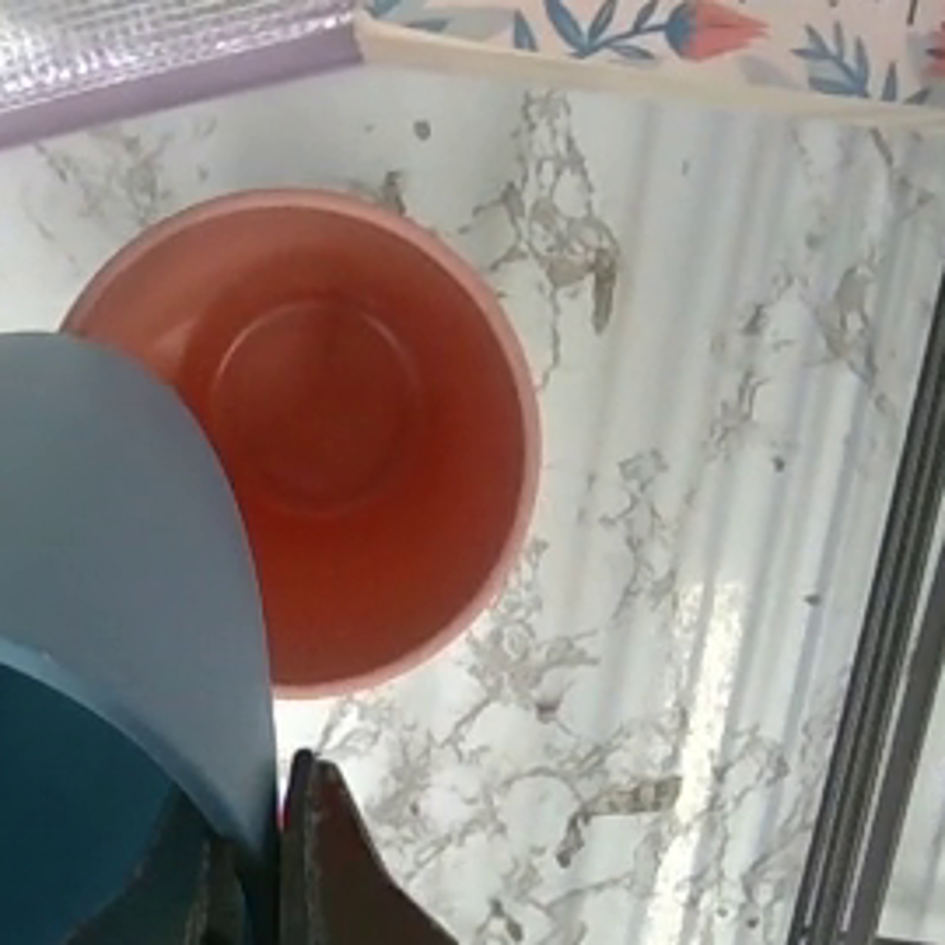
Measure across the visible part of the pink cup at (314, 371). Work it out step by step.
True size: about 8.3 cm
Endpoints: (215, 202), (465, 627)
Apparent size = sqrt((465 - 215)^2 + (627 - 202)^2) = 493 px
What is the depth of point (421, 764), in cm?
37.7
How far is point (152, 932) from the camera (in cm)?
9.4
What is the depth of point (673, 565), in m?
0.36
